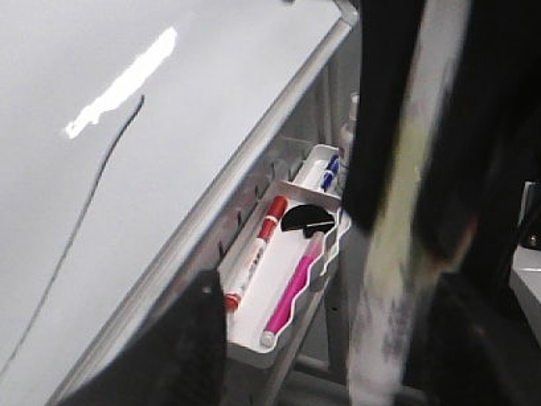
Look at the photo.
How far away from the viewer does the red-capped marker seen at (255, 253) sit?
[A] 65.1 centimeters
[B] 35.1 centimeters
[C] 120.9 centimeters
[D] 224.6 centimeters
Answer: A
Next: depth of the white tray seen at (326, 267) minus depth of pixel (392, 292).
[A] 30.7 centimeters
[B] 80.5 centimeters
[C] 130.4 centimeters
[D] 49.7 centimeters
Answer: D
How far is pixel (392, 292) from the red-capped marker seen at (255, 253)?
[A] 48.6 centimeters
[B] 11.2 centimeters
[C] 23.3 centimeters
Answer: A
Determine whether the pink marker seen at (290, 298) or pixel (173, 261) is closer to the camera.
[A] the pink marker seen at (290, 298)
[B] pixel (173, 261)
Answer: B
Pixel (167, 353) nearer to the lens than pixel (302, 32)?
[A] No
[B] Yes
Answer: B
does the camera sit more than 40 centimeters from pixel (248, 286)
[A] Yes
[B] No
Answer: A
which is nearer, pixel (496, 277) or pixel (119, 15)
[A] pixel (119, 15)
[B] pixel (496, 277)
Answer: B
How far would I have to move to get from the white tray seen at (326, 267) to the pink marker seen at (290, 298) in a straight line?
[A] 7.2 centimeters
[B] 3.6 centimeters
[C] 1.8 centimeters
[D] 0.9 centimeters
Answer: A
